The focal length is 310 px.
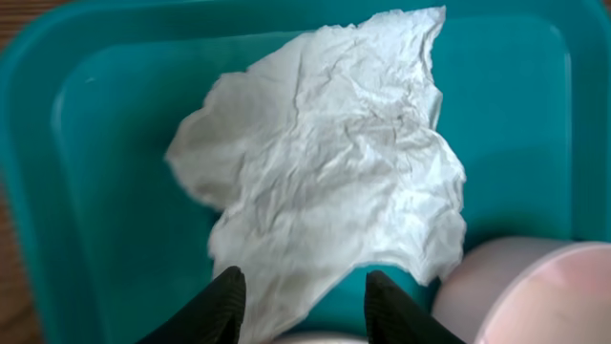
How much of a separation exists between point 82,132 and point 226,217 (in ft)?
0.239

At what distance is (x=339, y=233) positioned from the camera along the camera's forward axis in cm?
14.3

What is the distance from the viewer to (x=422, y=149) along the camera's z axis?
0.153 meters

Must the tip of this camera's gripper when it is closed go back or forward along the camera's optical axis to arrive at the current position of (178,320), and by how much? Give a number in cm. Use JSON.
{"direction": "back", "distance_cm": 3.4}

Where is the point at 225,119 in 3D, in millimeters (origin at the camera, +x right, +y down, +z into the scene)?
(-36, -24, 138)

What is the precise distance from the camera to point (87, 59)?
0.427 ft

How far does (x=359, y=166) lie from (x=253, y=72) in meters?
0.066

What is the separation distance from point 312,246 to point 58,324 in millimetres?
117

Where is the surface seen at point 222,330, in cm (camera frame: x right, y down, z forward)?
(-2.0, 3.7, 7.2)

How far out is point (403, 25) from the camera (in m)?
0.150

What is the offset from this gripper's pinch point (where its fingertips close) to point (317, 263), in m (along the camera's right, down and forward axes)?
(0.005, 0.008, 0.048)

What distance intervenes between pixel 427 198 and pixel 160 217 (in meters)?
0.129

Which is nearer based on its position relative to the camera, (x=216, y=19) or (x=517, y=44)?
(x=216, y=19)

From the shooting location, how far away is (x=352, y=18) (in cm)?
14.8

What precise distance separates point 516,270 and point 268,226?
11.4 centimetres

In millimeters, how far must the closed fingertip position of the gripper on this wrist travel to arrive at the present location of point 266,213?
50

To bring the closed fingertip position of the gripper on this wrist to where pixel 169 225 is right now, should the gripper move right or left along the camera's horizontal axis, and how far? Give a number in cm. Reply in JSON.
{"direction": "left", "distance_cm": 6.5}

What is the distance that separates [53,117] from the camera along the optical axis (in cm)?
13.1

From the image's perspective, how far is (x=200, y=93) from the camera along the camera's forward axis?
0.142 m

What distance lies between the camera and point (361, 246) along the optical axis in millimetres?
145

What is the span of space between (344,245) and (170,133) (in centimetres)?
9.5

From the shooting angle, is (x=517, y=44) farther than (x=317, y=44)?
Yes

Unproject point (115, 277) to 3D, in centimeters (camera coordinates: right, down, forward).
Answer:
(-9.0, 4.9, 14.4)

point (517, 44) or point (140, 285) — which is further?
point (517, 44)

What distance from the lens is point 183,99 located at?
14.1 cm
